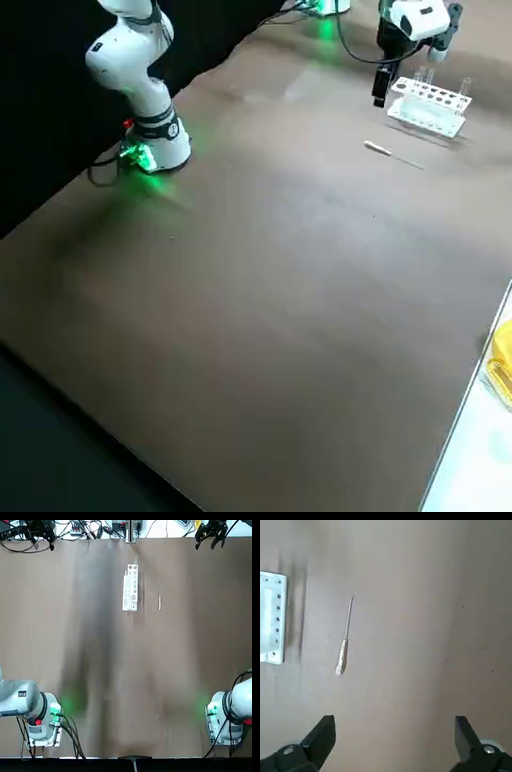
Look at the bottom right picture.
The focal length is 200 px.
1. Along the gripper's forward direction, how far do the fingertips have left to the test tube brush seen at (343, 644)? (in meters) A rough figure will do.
Roughly 0.34 m.
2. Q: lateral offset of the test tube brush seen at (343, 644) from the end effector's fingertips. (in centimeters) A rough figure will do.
Estimate: 15 cm to the left.
